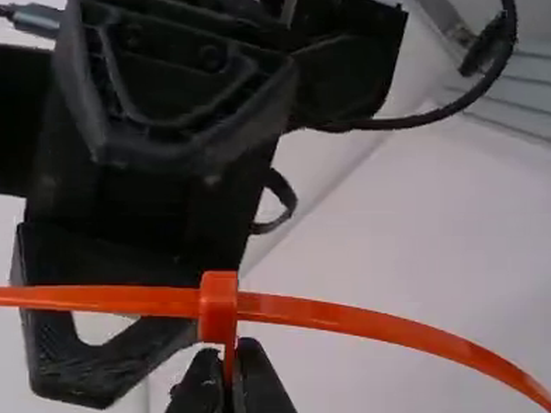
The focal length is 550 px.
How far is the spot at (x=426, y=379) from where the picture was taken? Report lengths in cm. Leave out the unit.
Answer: 56.0
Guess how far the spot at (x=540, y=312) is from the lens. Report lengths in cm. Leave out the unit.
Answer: 52.4
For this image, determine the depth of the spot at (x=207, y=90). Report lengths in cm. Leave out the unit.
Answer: 14.0
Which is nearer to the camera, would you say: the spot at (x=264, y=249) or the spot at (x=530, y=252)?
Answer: spot at (x=530, y=252)
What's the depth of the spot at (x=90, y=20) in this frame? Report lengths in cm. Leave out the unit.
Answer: 13.4
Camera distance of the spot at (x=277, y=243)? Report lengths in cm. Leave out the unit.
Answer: 98.2
